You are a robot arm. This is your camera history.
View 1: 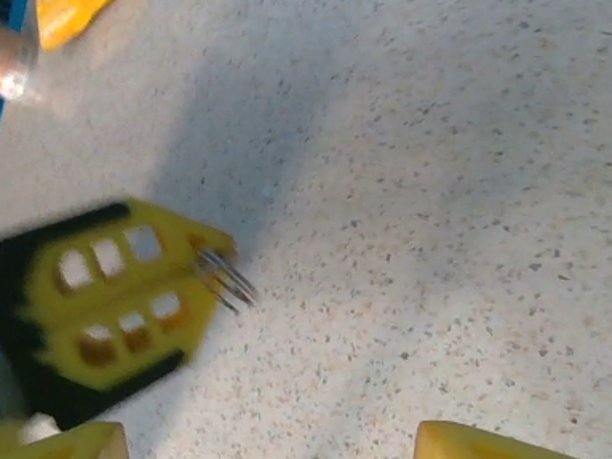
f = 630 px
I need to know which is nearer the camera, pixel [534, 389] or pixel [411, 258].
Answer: That's pixel [534, 389].
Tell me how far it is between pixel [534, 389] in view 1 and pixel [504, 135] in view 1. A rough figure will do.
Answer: Approximately 111 mm.
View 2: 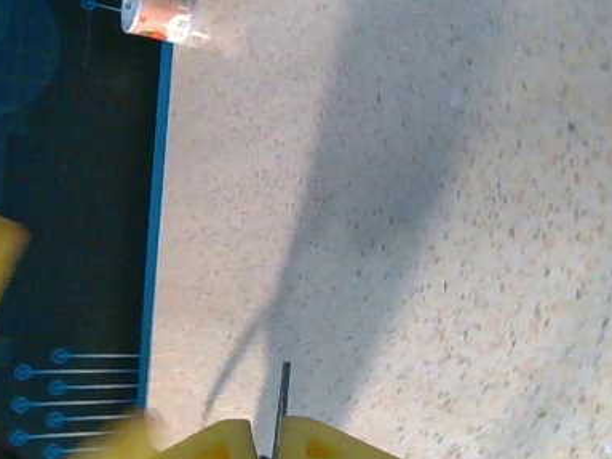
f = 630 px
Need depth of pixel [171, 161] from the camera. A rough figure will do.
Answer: That's 697 mm.
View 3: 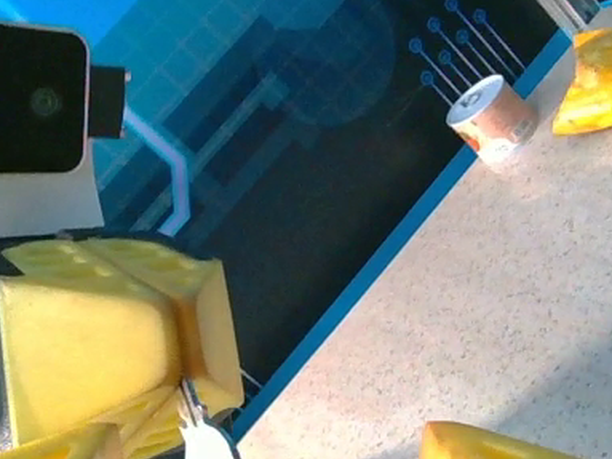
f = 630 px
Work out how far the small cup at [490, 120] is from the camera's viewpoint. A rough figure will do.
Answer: It's about 680 mm away.
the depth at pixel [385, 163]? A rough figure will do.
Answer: Looks like 803 mm.
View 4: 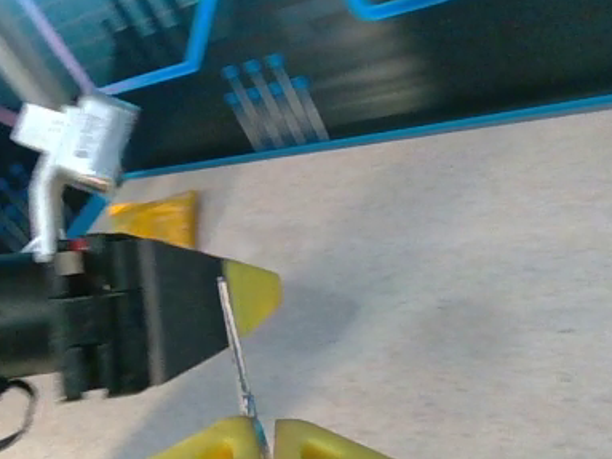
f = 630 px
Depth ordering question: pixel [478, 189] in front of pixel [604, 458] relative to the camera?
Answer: Nope
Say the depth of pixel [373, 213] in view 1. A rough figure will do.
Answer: 324 mm, roughly.
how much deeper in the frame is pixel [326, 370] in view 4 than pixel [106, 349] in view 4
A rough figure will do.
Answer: Estimated 328 mm.
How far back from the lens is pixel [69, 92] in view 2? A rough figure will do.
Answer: Around 735 mm.
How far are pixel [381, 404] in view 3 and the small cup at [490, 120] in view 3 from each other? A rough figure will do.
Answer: Around 324 mm.
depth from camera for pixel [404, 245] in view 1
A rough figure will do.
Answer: Close to 307 mm.
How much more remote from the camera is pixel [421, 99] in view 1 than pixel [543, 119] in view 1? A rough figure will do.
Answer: 45 mm behind.
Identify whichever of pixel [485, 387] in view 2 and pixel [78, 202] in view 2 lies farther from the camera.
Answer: Pixel [78, 202] in view 2.
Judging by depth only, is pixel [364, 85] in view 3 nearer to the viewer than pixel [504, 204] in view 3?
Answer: Nope
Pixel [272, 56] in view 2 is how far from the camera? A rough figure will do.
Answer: Depth: 504 mm.
